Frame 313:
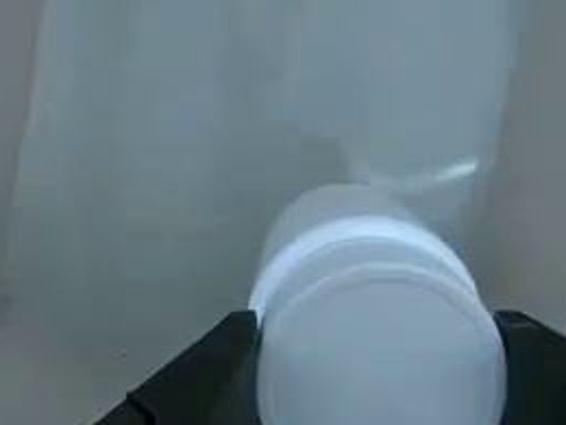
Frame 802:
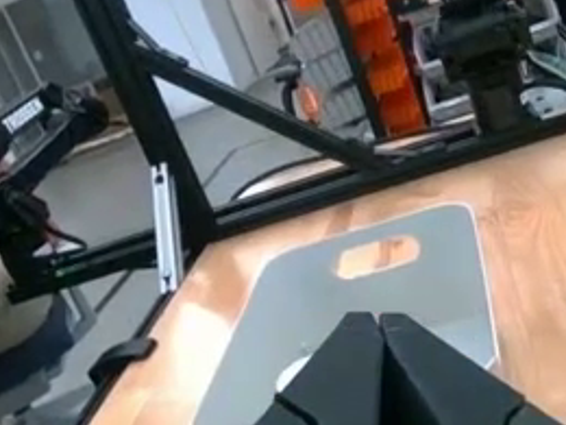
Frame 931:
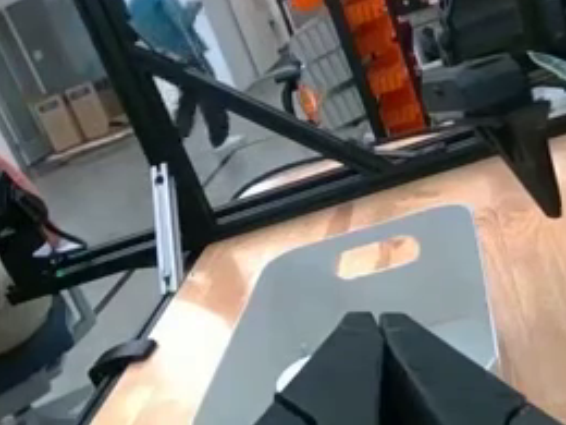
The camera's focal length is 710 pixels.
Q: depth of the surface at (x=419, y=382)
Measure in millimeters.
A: 78
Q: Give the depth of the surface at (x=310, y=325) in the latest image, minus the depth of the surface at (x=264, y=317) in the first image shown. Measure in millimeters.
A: 371
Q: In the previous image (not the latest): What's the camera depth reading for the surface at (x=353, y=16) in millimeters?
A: 2744
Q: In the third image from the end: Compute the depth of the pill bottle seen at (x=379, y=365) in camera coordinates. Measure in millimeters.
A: 95
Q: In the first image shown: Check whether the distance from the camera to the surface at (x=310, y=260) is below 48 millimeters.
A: No.
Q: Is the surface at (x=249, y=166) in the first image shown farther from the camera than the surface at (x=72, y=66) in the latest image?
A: No.
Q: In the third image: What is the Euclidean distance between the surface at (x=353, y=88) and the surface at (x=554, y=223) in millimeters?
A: 2391
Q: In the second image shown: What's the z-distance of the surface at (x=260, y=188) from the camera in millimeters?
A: 920
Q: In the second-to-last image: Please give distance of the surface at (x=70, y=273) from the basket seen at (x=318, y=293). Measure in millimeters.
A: 505
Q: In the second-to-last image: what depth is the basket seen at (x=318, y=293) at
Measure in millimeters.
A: 470
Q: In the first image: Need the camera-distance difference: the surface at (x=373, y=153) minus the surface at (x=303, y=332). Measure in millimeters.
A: 99
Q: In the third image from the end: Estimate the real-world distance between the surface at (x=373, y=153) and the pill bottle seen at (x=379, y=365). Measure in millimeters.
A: 106
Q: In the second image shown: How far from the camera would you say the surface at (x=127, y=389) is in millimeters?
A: 562
